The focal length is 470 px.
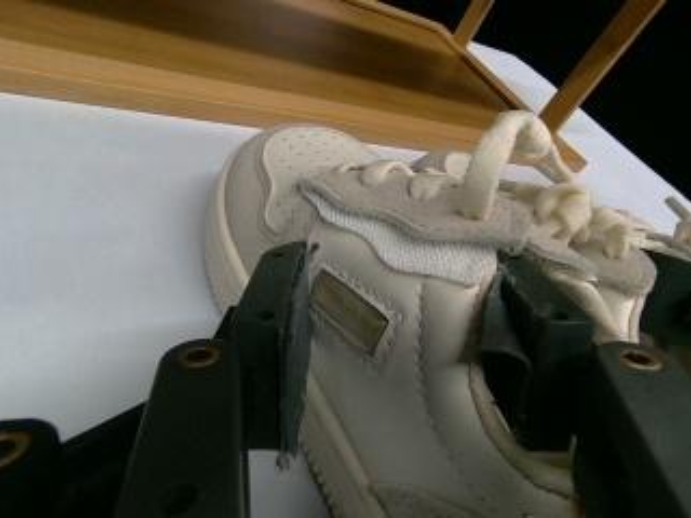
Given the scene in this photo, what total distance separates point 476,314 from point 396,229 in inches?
0.93

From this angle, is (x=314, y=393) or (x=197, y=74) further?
(x=197, y=74)

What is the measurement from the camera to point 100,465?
2.55 inches

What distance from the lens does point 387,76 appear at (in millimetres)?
319

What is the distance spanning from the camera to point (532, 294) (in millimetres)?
80

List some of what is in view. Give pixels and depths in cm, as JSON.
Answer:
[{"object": "cream shoe", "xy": [413, 357], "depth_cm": 8.7}, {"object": "wooden shelf", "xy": [219, 65], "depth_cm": 23.3}, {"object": "white worktop", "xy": [33, 216], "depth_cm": 13.6}]

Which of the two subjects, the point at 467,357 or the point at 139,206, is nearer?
the point at 467,357

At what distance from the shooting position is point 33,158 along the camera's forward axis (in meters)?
0.15

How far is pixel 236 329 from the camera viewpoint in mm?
72

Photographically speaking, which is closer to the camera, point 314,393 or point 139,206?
point 314,393

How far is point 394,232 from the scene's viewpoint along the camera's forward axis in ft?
0.32

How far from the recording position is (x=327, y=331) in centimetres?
9.8

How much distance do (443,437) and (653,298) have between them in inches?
3.12

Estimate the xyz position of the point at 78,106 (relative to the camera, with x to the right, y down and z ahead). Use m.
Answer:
(-0.100, -0.057, 0.176)

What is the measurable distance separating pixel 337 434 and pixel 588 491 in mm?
45

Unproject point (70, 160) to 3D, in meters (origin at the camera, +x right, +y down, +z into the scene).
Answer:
(-0.092, -0.033, 0.156)

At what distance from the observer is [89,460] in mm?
64

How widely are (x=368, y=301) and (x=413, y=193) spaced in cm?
3.0
